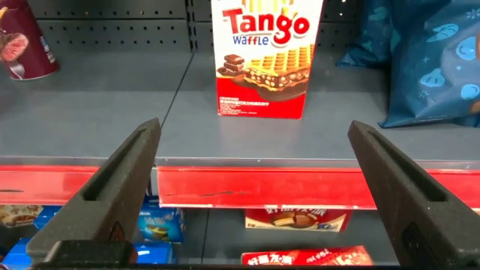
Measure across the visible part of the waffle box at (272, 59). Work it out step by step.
Real span ~ 9.7 cm
Edges: (214, 59), (312, 59)
Span in pixels = 312 - 214 = 98 px
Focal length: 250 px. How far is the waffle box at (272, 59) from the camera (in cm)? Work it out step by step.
Distance = focal length * real span / span in pixels = 250 * 9.7 / 98 = 24.7 cm
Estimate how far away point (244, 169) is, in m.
0.233
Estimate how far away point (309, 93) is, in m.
0.334
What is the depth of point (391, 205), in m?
0.088
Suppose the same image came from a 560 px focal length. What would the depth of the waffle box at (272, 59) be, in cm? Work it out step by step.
Distance = focal length * real span / span in pixels = 560 * 9.7 / 98 = 55.4 cm
